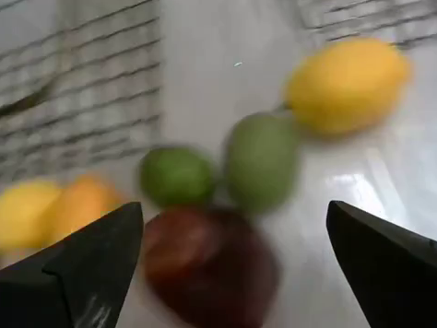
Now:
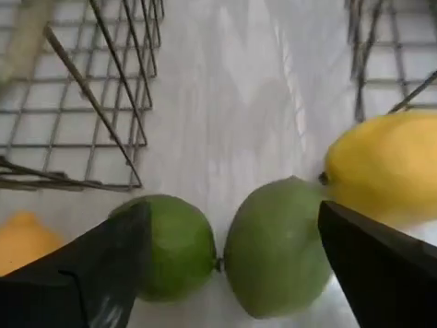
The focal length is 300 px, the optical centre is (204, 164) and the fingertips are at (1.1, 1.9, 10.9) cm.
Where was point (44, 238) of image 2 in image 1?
[103, 191]
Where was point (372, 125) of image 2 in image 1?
[310, 60]
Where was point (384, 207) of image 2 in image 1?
[329, 120]
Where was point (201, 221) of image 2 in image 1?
[199, 160]
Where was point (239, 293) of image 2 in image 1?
[235, 197]
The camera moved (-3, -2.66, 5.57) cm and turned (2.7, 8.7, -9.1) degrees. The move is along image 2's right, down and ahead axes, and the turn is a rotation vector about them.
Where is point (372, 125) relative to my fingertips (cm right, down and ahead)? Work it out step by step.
Match in image 1: (310, 60)
Lens distortion: small
Without the rotation = (310, 60) rotated by (-2.7, -8.7, 9.1) degrees = (273, 93)
Disparity in x = 273 - 372 = -99 px
Pixels from centre = 273 - 204 = 69 px
Depth = (focal length * move right - pixels from centre * move ahead) / disparity = (300 * (-3) - 69 * 5.57) / (-99) = (-900 - 384.33) / (-99) = -1284.33 / (-99) = 13.0 cm
Right of the camera = (x - centre x) * depth / focal length = (372 - 204) * 13.0 / 300 = 7.3 cm
Down from the camera = (y - centre y) * depth / focal length = (125 - 164) * 13.0 / 300 = -1.7 cm
Offset = (right, down, depth) - fingertips = (7.3, -1.7, 13.0) - (1.1, 1.9, 10.9) = (6.2, -3.6, 2.1) cm
Would the fingertips close on that exact spot? no
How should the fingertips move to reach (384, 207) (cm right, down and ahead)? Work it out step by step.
Match in image 1: (329, 120)
Lens distortion: small
Without the rotation = (329, 120) rotated by (-2.7, -8.7, 9.1) degrees = (282, 152)
Disparity in x = 282 - 384 = -102 px
Pixels from centre = 282 - 204 = 78 px
Depth = (focal length * move right - pixels from centre * move ahead) / disparity = (300 * (-3) - 78 * 5.57) / (-102) = (-900 - 434.46) / (-102) = -1334.46 / (-102) = 13.1 cm
Right of the camera = (x - centre x) * depth / focal length = (384 - 204) * 13.1 / 300 = 7.9 cm
Down from the camera = (y - centre y) * depth / focal length = (207 - 164) * 13.1 / 300 = 1.9 cm
Offset = (right, down, depth) - fingertips = (7.9, 1.9, 13.1) - (1.1, 1.9, 10.9) = (6.8, 0.0, 2.2) cm
Would the fingertips close on that exact spot? no
